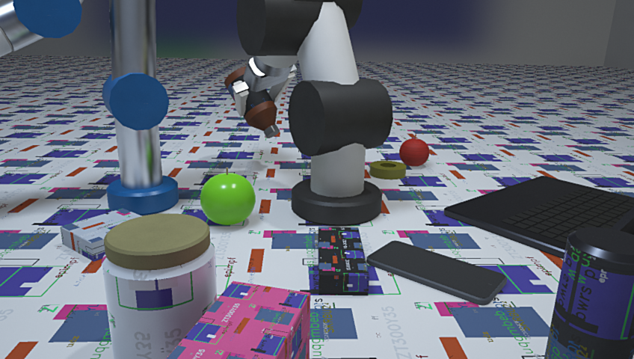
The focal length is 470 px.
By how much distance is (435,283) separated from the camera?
50.9cm

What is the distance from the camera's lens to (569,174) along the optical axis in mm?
957

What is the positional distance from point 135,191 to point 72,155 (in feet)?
1.40

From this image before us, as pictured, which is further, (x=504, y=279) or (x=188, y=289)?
(x=504, y=279)

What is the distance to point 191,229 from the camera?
377 mm

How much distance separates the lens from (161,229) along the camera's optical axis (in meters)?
0.38

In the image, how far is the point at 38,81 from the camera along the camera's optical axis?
2435 mm

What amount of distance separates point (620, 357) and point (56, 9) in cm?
72.0

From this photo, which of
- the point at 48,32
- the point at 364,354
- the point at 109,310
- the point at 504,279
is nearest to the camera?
the point at 109,310

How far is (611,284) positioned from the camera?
299mm

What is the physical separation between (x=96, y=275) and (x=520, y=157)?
3.038 feet

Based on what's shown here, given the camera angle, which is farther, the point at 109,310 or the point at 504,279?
the point at 504,279

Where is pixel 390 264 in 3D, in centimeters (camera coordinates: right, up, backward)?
(8.6, -9.9, -54.7)

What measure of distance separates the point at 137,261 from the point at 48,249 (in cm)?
32.1

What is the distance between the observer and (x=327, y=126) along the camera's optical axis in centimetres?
62.4

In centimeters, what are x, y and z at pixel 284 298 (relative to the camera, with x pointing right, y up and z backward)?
(-2.5, -9.1, -35.8)

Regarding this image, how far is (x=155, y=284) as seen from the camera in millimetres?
341
